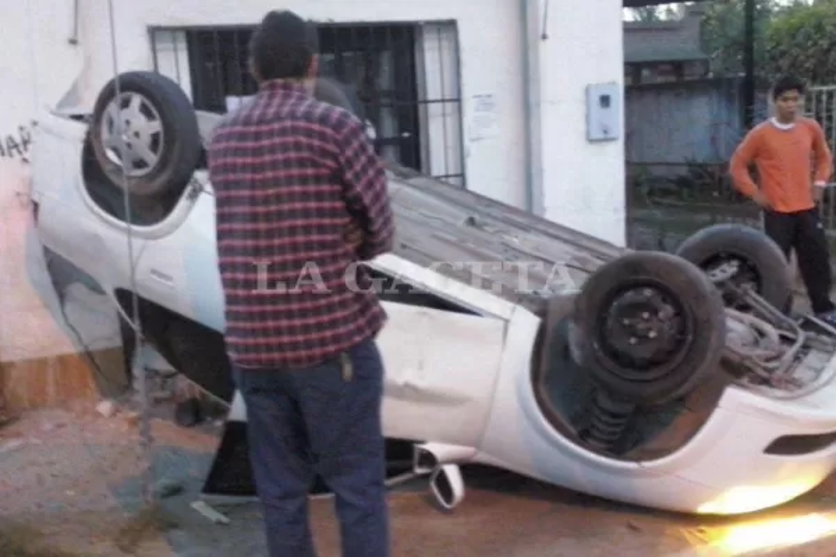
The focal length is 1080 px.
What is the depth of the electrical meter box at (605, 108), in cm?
732.4
